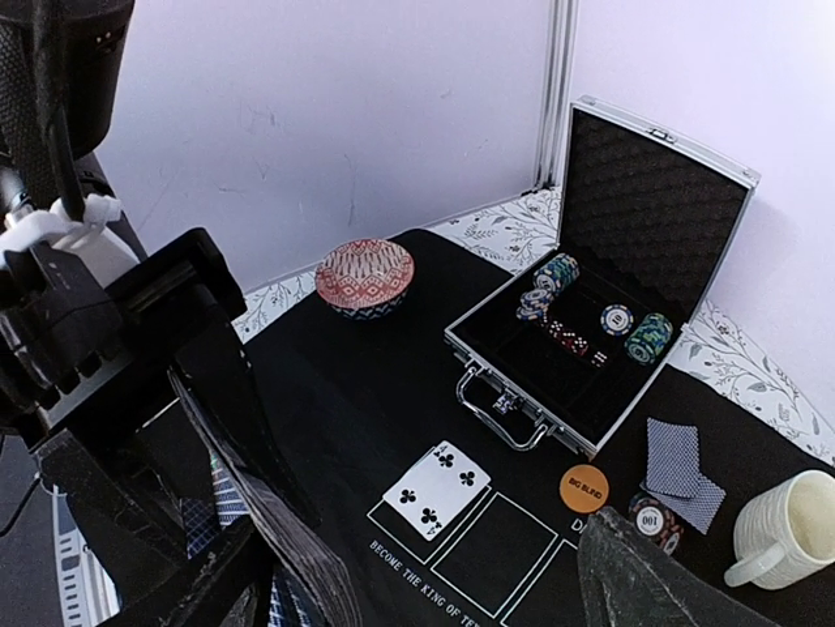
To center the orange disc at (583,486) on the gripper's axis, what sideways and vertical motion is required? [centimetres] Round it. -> right 15 cm; down 22 cm
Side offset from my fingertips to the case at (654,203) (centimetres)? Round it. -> right 24 cm
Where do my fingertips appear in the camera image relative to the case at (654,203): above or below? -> below
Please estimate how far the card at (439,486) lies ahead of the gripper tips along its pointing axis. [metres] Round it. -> 0.22 m
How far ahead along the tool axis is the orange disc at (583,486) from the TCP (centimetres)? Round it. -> 21 cm
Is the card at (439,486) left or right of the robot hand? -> right
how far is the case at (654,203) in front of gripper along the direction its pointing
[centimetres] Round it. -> 36 cm
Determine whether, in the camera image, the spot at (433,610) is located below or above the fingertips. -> below
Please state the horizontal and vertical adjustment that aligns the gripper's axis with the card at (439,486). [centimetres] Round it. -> right 2 cm; down 22 cm
